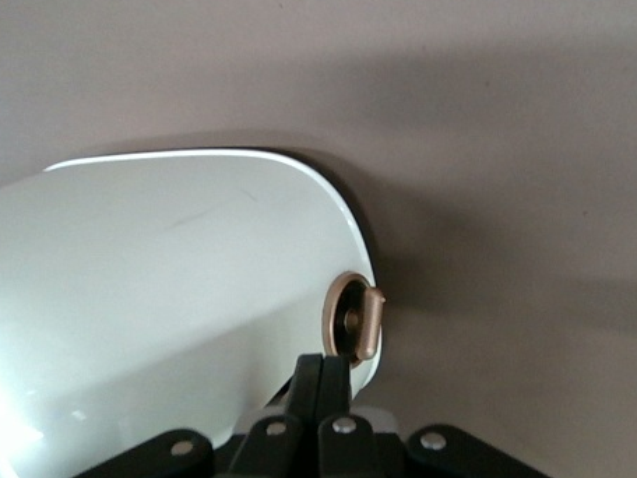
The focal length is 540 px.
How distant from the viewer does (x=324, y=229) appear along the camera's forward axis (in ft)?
0.700

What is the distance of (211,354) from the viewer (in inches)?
6.16

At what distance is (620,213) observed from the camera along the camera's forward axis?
18.7 cm

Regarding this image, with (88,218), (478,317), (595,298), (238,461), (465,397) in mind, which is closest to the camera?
(238,461)

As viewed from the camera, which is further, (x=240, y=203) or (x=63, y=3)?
(x=63, y=3)

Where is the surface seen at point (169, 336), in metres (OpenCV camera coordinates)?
(-0.039, 0.026, 0.150)

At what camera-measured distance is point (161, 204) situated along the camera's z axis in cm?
19.1

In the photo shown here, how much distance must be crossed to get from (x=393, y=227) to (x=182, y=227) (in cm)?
9.6

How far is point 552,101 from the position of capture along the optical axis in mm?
183

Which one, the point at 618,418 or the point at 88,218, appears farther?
the point at 618,418

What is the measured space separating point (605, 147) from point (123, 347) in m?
0.166

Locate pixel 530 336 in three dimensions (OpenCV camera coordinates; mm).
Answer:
(91, 42, 226)

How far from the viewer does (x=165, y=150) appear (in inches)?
11.19

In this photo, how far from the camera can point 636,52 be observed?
164 millimetres

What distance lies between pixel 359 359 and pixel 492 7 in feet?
0.469

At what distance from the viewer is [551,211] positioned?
199 millimetres

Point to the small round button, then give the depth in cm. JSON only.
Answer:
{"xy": [358, 320], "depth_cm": 21.8}

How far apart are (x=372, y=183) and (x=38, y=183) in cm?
13.9
